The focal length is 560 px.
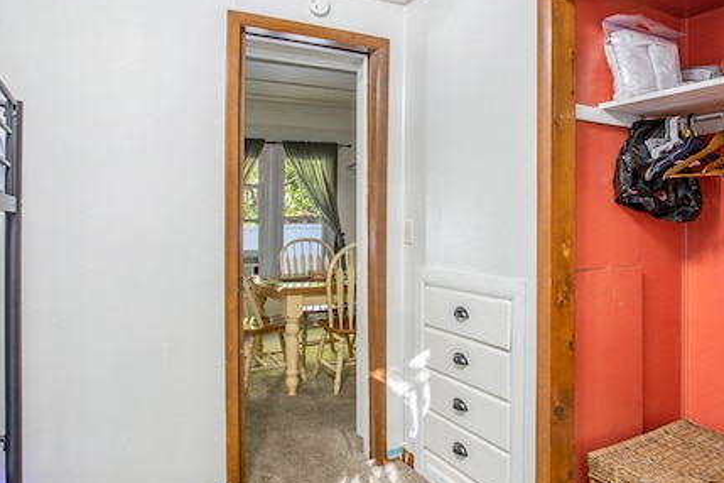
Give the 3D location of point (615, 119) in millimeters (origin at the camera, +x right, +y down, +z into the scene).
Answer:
(960, -464, 2035)

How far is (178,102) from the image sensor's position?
2340 millimetres

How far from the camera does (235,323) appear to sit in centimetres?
244

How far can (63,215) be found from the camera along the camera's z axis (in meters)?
2.19

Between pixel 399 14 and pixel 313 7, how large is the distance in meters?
0.47

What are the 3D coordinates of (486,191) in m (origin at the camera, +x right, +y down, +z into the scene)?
(0.51, -0.20, 2.22)

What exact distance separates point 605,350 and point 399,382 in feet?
3.56

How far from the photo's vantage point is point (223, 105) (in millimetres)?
2411

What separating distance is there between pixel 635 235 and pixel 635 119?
17.9 inches

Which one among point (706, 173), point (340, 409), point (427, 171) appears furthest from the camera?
point (340, 409)

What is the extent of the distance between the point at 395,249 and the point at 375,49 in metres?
0.98

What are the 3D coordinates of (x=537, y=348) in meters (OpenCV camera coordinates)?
(0.63, 0.38, 1.95)

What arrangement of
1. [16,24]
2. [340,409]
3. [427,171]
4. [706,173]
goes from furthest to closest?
[340,409], [427,171], [16,24], [706,173]

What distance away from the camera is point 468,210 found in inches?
91.9

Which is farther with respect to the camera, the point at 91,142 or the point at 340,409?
the point at 340,409

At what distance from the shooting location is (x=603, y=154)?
2.03 meters

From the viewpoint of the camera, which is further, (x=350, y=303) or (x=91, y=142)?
(x=350, y=303)

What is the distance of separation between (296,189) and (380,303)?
4181mm

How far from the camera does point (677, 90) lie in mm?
1719

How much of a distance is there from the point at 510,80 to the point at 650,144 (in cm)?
58

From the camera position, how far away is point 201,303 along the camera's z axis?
240cm

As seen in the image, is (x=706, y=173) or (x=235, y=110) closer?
(x=706, y=173)

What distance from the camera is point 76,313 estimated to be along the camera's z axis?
2.22 m
